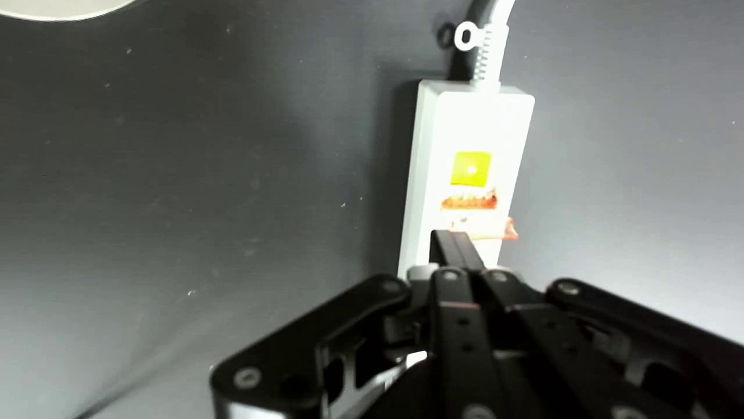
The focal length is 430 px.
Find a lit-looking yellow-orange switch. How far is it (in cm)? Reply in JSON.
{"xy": [470, 169], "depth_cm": 22.1}
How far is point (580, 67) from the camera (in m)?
0.244
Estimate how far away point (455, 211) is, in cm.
22.8
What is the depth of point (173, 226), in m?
0.247
